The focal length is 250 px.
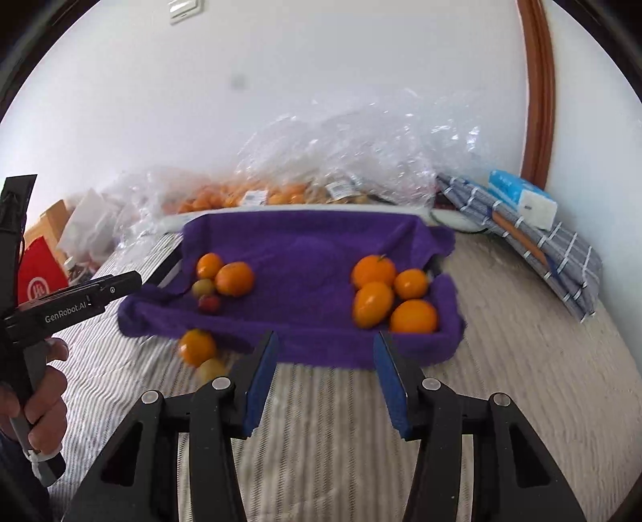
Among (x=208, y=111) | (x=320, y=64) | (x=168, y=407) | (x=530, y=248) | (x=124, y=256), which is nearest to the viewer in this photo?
(x=168, y=407)

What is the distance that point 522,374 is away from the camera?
16.1 centimetres

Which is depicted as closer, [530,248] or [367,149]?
[530,248]

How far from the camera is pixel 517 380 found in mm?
158

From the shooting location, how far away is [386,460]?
0.425ft

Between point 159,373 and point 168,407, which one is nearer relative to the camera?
point 168,407

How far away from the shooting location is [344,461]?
0.132 metres

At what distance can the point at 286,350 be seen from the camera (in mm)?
191

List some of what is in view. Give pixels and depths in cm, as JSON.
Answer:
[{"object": "striped bed", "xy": [502, 361], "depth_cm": 17.7}, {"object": "tissue pack", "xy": [524, 198], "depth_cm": 28.8}]

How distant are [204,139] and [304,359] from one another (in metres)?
0.504

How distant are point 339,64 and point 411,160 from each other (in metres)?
0.249

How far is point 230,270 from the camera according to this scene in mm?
249

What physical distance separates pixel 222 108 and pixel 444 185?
45.6 cm

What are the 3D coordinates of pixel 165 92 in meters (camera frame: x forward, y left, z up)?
(0.359, 0.362, 0.409)

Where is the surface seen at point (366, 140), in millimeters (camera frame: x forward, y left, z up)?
(391, -73, 236)

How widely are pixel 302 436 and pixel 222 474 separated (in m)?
0.130

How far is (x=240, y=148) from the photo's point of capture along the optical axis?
1.468 feet

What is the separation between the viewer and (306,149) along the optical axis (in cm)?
43.0
